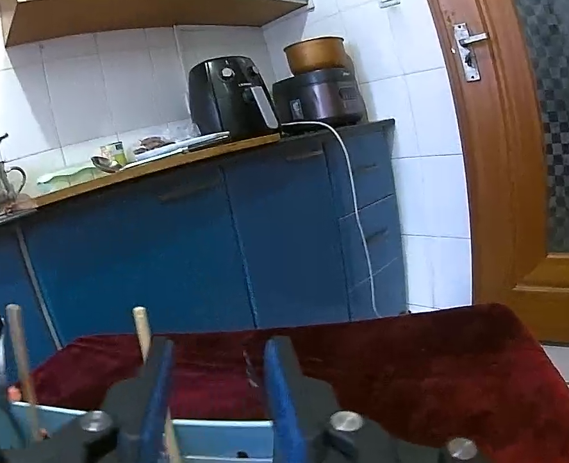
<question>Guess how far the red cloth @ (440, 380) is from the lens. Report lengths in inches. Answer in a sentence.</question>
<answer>The red cloth @ (440, 380) appears at a camera distance of 11.6 inches.</answer>
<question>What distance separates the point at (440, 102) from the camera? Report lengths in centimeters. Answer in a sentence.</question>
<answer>The distance from the camera to the point at (440, 102) is 123.5 centimeters.</answer>
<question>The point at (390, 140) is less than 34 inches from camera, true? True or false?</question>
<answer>False</answer>
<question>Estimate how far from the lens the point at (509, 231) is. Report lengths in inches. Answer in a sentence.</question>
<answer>The point at (509, 231) appears at a camera distance of 44.1 inches.</answer>
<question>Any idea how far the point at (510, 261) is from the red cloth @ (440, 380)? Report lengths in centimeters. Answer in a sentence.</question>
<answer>The distance separating the point at (510, 261) and the red cloth @ (440, 380) is roughly 105.1 centimeters.</answer>
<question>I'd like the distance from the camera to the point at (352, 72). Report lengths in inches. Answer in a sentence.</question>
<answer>The z-distance from the camera to the point at (352, 72) is 52.8 inches.</answer>
